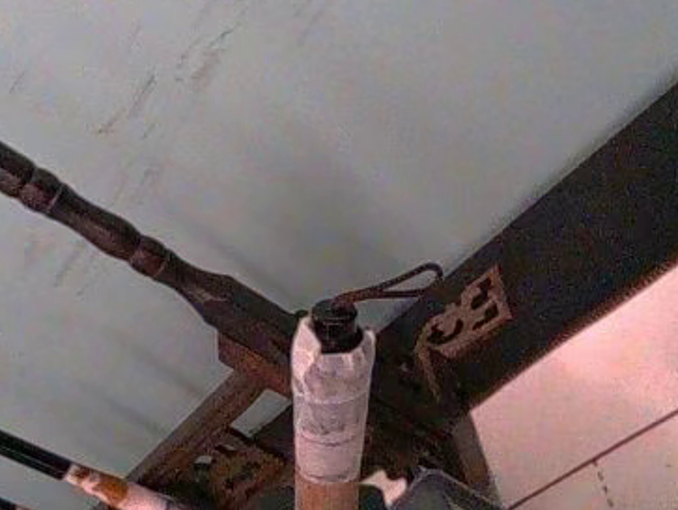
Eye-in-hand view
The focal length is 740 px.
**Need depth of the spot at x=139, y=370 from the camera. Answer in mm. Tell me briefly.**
439 mm, roughly.

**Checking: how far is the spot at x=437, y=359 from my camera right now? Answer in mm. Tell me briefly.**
Close to 344 mm.

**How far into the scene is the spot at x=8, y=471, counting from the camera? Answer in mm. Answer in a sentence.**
It's 490 mm away.

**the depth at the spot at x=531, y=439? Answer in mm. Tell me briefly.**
About 292 mm.

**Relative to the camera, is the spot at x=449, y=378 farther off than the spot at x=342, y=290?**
No.

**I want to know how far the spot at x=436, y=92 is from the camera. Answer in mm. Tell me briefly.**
About 341 mm.

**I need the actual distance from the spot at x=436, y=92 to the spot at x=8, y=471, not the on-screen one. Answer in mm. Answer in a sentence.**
It comes to 383 mm.

